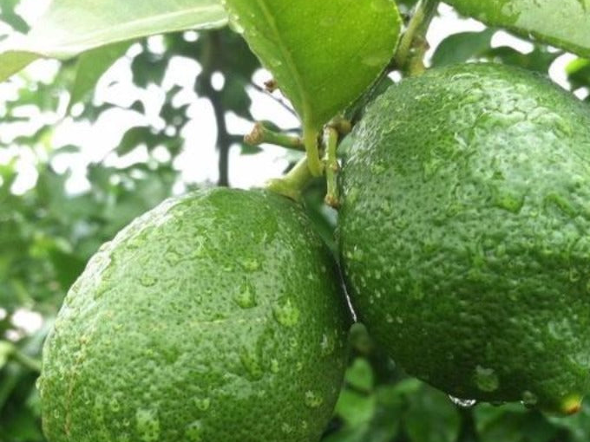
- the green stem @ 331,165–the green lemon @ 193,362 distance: 55 millimeters
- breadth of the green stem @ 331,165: 3 millimeters
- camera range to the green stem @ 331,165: 291 millimeters
